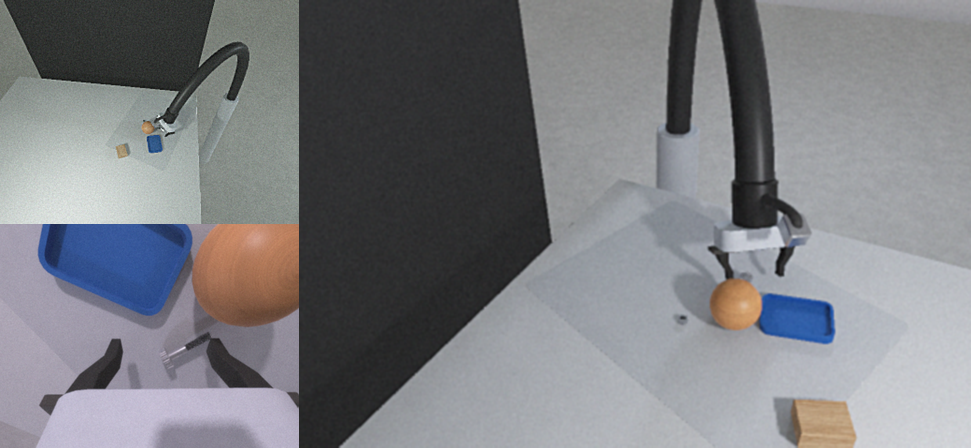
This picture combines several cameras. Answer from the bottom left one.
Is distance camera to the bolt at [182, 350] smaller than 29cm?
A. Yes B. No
A

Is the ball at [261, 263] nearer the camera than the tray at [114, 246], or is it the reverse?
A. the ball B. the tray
A

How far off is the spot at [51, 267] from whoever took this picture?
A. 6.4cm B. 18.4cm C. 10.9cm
C

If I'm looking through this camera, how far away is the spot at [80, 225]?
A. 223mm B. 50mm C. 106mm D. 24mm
C

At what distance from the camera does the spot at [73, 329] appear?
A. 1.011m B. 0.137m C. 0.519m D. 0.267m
B

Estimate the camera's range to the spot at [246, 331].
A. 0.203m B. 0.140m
B

